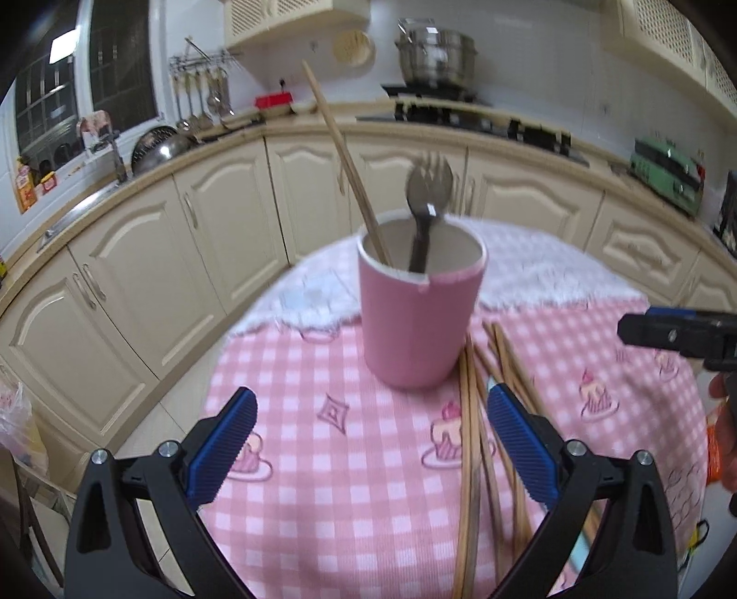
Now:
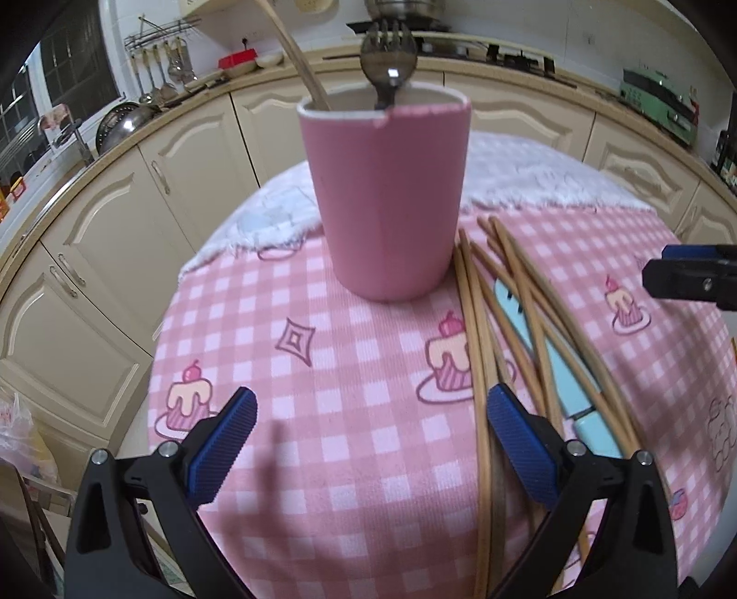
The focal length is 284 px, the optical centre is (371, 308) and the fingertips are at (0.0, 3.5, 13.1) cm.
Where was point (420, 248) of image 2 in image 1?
[436, 359]
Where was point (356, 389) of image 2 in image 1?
[377, 454]
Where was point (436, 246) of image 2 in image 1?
[448, 356]
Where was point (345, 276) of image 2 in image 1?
[374, 366]
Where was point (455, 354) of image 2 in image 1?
[452, 433]
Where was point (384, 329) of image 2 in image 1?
[401, 411]
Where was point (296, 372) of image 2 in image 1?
[333, 438]
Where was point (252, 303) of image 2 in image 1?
[297, 377]
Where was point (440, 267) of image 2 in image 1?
[448, 367]
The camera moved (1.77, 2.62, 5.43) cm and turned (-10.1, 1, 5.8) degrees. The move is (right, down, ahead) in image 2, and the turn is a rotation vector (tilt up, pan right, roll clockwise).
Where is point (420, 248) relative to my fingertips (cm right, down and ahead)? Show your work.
Match in image 1: (436, 359)
Lens distortion: small
Without the rotation = (436, 359) rotated by (10.1, -1, -5.8) degrees = (432, 302)
Disparity in y = 302 - 248 = 54 px
Pixels from centre = 302 - 308 = -6 px
Depth = (focal length * move down - pixels from centre * move ahead) / disparity = (284 * 2.62 - (-6) * 5.43) / 54 = (744.08 - (-32.58)) / 54 = 776.66 / 54 = 14.4 cm
Right of the camera = (x - centre x) * depth / focal length = (420 - 371) * 14.4 / 284 = 2.5 cm
Down from the camera = (y - centre y) * depth / focal length = (248 - 308) * 14.4 / 284 = -3.0 cm
Offset = (right, down, depth) - fingertips = (2.5, -3.0, 14.4) - (0.0, 3.5, 13.1) = (2.5, -6.5, 1.3) cm
Between the fingers? no
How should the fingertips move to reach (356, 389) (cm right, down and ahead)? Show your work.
Match in image 1: (377, 454)
Lens distortion: too large to triangulate
Estimated depth ≈ 14.0 cm
Right of the camera = (x - centre x) * depth / focal length = (356 - 371) * 14.0 / 284 = -0.7 cm
Down from the camera = (y - centre y) * depth / focal length = (389 - 308) * 14.0 / 284 = 4.0 cm
Offset = (right, down, depth) - fingertips = (-0.7, 4.0, 14.0) - (0.0, 3.5, 13.1) = (-0.7, 0.5, 0.9) cm
Between the fingers? maybe
